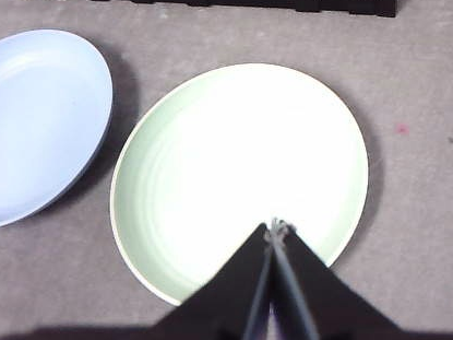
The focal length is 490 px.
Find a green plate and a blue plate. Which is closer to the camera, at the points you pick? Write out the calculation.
Green plate: pixel (238, 167), depth: about 40.2 cm
Blue plate: pixel (13, 125), depth: about 46.5 cm
Compare the depths: 40.2 < 46.5
Closer to the camera: green plate
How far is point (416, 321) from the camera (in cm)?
32.6
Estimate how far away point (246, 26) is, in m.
0.467
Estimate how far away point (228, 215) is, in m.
0.385
